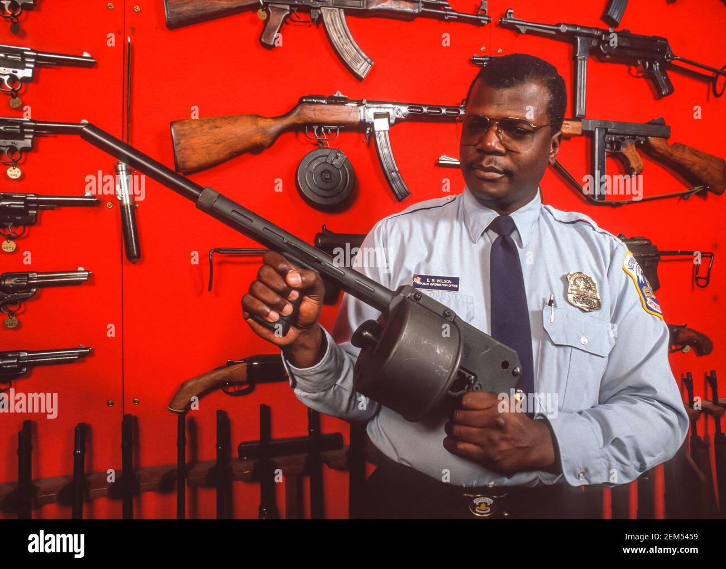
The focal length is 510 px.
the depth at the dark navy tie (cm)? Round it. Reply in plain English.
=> 76 centimetres, roughly.
